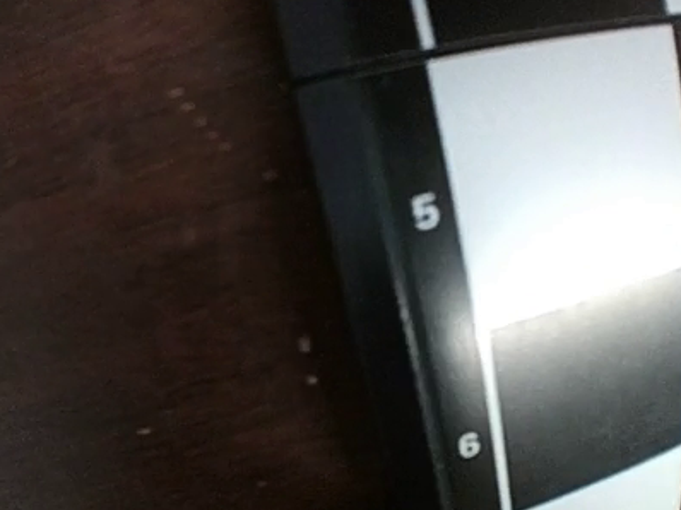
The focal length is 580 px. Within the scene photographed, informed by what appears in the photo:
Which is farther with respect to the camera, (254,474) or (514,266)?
(254,474)

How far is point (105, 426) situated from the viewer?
8.1 centimetres

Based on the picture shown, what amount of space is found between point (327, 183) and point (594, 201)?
33 millimetres

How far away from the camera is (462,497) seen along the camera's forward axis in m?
0.07

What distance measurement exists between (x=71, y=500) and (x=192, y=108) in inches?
2.63

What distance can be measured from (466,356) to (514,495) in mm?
25

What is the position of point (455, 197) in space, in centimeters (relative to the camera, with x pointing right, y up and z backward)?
(1.3, 0.6, -6.4)

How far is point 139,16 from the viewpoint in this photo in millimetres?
67

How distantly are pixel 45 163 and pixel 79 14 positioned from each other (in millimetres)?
20

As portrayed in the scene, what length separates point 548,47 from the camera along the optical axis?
0.198 ft

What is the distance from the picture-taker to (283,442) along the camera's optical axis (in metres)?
0.09

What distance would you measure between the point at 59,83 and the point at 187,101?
0.71 inches

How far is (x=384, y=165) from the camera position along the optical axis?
0.06 m

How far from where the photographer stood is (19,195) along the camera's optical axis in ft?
0.23

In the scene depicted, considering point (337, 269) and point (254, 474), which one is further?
point (254, 474)

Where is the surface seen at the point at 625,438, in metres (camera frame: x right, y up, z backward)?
(0.042, -0.027, -0.075)

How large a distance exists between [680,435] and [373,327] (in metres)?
0.05

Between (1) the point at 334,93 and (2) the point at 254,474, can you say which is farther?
(2) the point at 254,474

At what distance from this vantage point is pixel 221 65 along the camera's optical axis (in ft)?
0.23

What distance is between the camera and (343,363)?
83 mm

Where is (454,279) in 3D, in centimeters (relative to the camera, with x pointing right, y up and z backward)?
(1.3, -0.3, -6.6)
